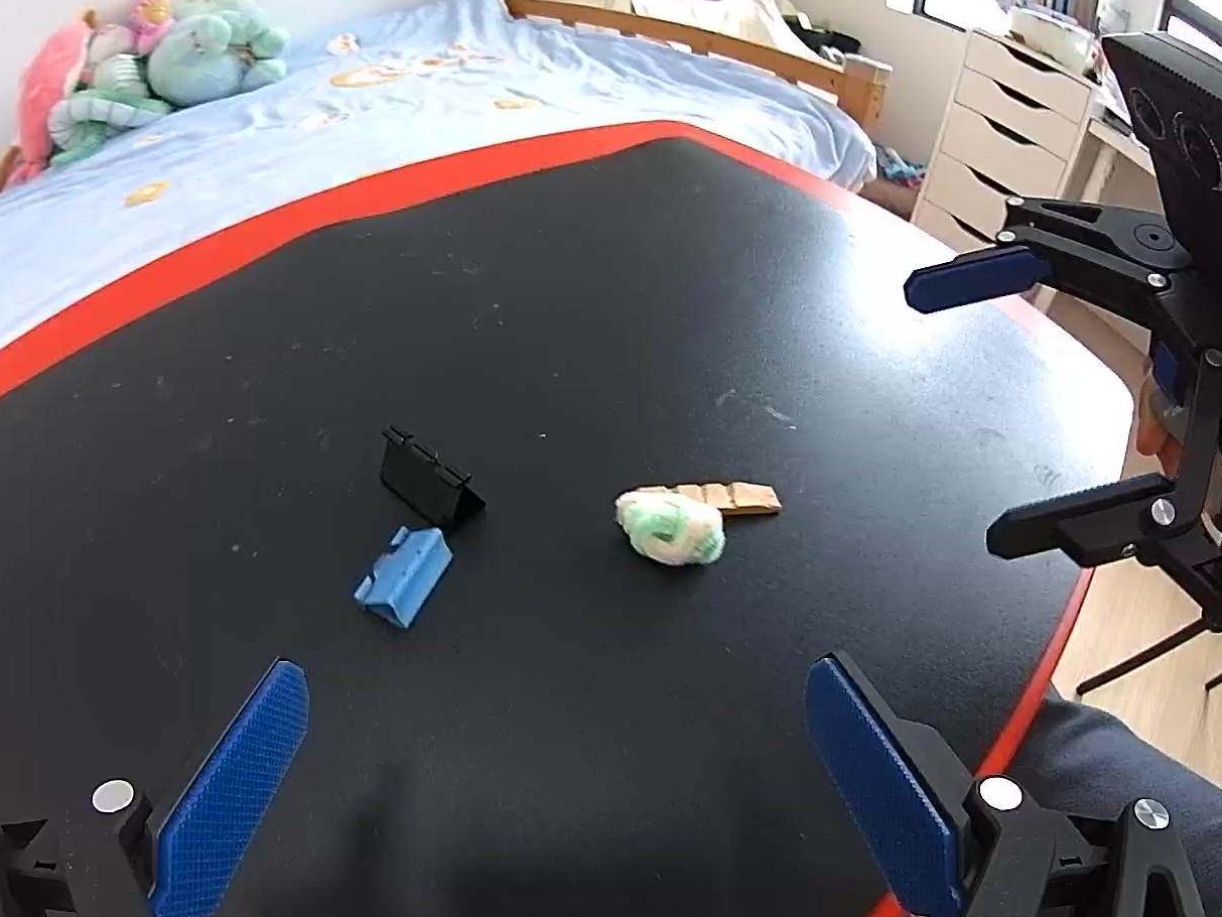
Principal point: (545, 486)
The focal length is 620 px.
Q: What are the camera-frame x, y, z coordinates of the tan segmented strip, in cm? The axes are x right, y down, z forward.
A: (6.9, 0.3, 22.4)
Q: Estimate the camera-relative 3D coordinates of the crumpled white-and-green paper wad. Units: cm. Axes: x right, y down, z forward.
A: (3.8, 1.1, 20.2)
